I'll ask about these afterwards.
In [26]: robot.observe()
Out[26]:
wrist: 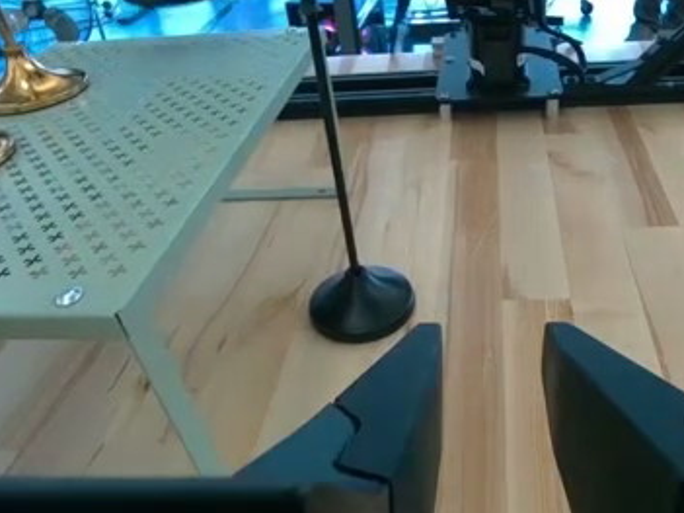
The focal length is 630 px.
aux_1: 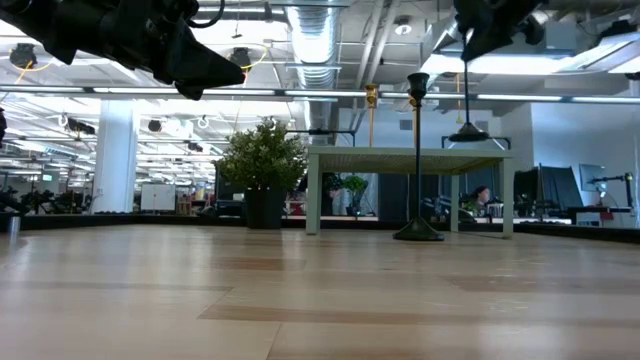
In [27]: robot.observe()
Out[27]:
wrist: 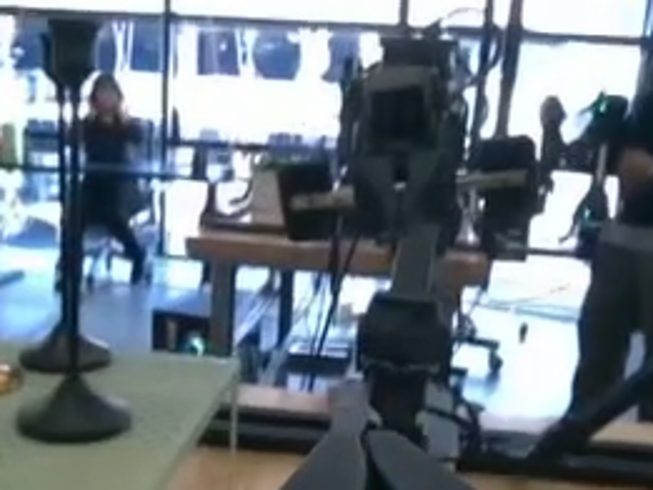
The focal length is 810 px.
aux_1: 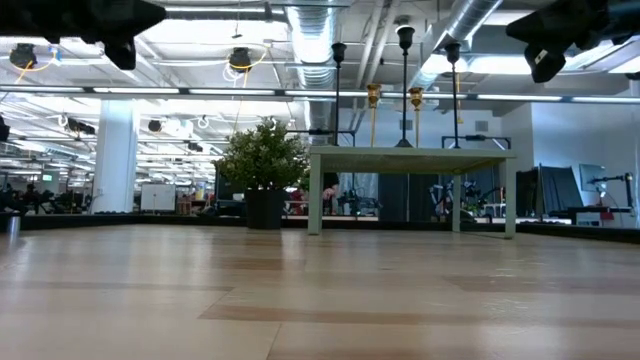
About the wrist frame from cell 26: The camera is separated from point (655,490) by 0.059 m.
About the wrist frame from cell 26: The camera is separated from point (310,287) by 0.466 m.
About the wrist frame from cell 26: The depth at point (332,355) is 0.405 m.
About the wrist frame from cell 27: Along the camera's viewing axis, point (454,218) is 0.623 m out.
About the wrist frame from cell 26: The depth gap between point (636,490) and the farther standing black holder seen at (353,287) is 0.355 m.
